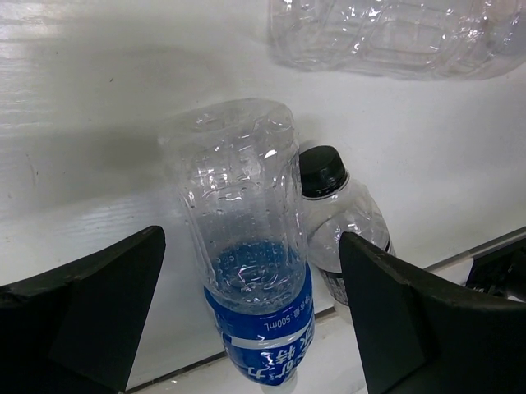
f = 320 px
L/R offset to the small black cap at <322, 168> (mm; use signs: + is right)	39
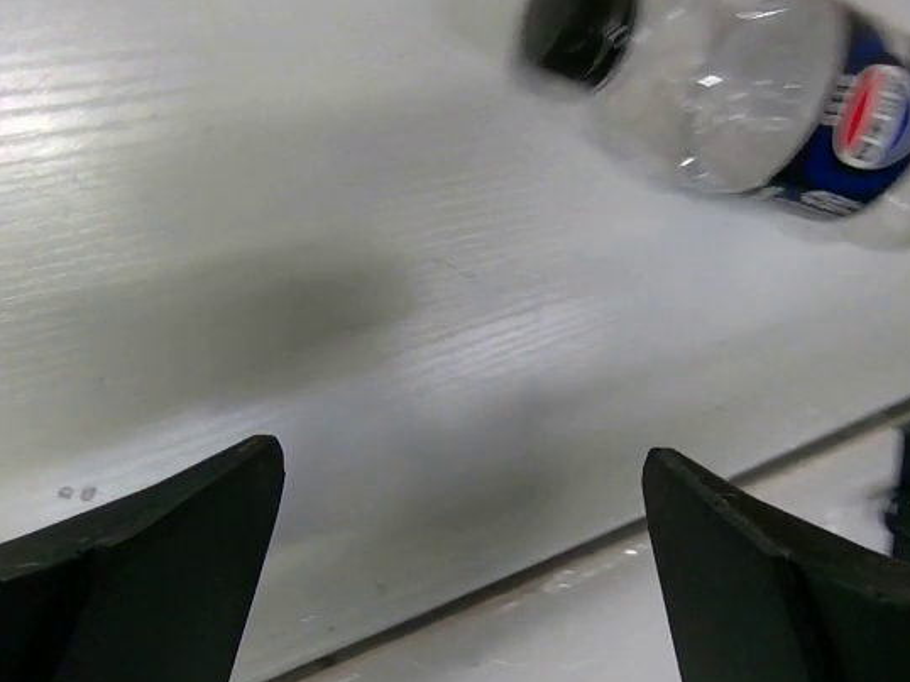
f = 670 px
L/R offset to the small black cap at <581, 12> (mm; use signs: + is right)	29
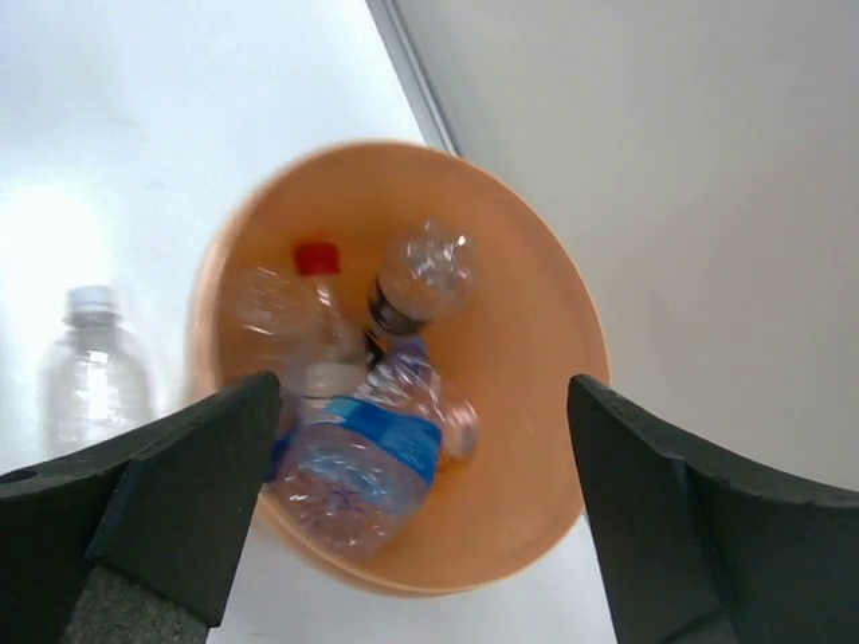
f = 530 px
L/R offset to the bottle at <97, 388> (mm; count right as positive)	-251
